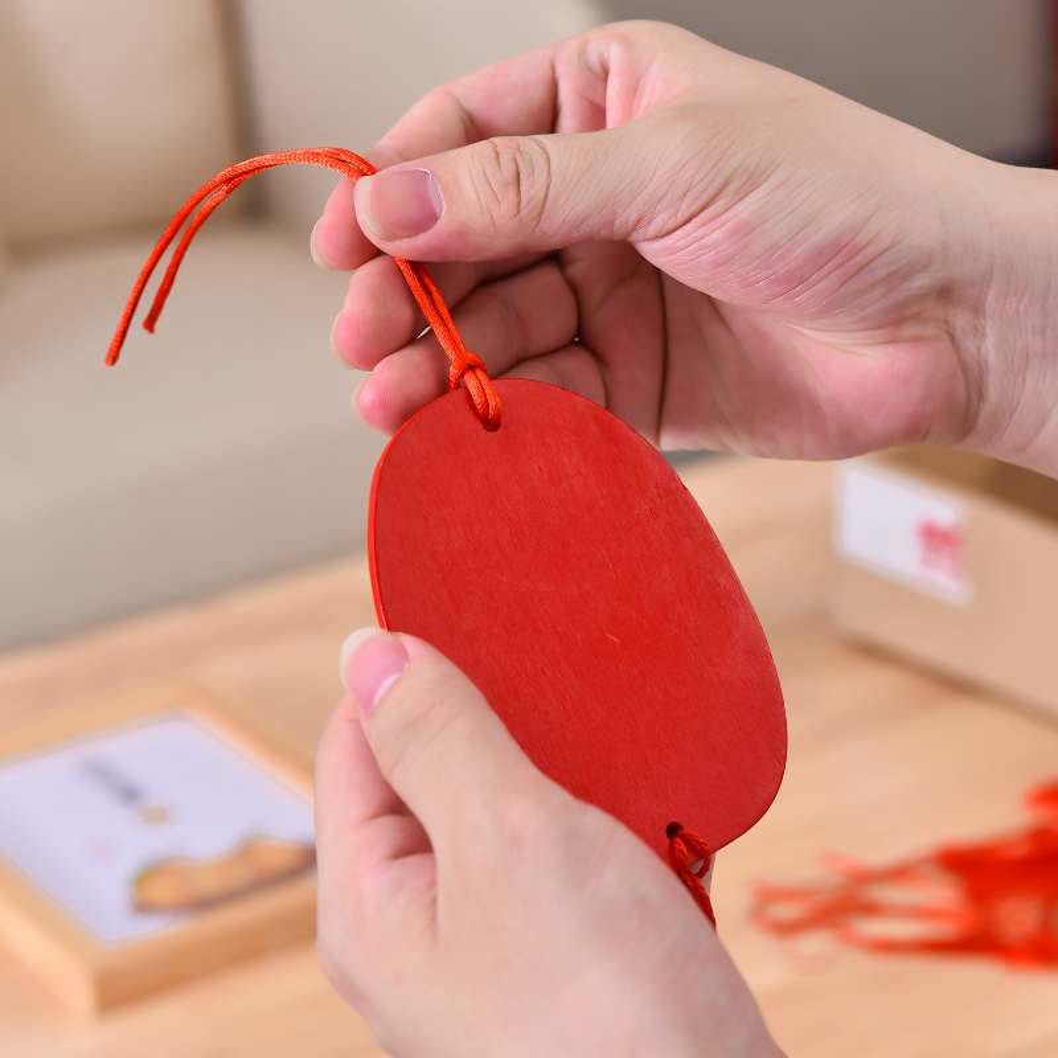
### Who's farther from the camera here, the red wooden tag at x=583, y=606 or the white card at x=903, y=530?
the white card

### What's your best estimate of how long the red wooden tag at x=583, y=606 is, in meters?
close to 0.087 meters

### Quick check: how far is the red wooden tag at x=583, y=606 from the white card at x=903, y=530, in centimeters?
Just about 34.5 centimeters.

